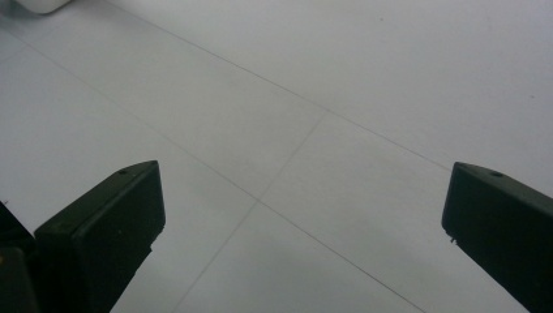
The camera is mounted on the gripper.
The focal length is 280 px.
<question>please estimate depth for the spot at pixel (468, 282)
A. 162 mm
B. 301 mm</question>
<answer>A. 162 mm</answer>
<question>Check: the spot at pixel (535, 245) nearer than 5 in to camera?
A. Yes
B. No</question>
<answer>A. Yes</answer>
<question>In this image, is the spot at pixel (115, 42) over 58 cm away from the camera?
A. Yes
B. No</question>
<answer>B. No</answer>
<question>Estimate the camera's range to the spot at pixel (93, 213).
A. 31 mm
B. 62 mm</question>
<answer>B. 62 mm</answer>
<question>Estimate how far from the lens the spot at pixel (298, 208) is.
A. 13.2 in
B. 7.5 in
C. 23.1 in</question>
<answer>B. 7.5 in</answer>
